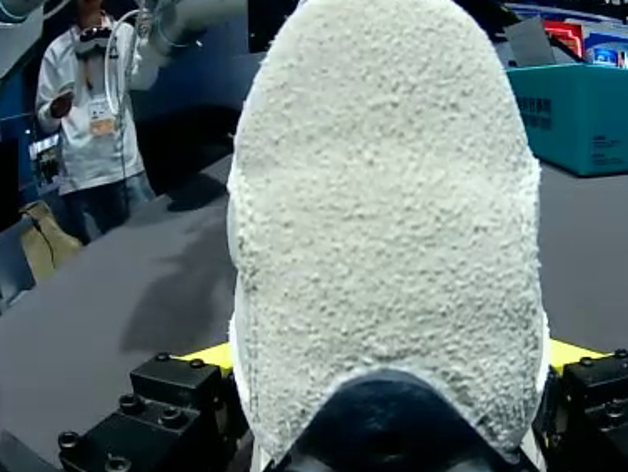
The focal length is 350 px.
- I'd like to know which is nearer the camera: the spot at (255, 184) or the spot at (269, 19). Answer in JSON.
- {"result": "spot at (255, 184)"}
- Looking at this photo, what's the depth of the spot at (347, 307) in millimeters? Answer in JSON.
- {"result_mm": 62}
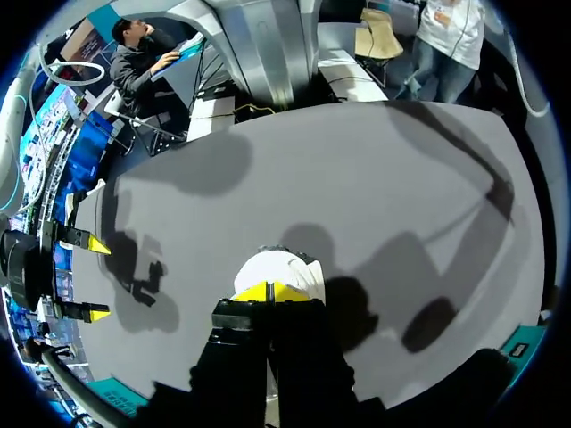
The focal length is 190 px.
- I'd like to know which is nearer the camera: the spot at (173, 132) or the spot at (419, 157). Answer in JSON.
- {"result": "spot at (419, 157)"}
- Looking at this photo, what's the depth of the spot at (161, 245) in millimeters? Answer in JSON.
- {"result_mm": 292}
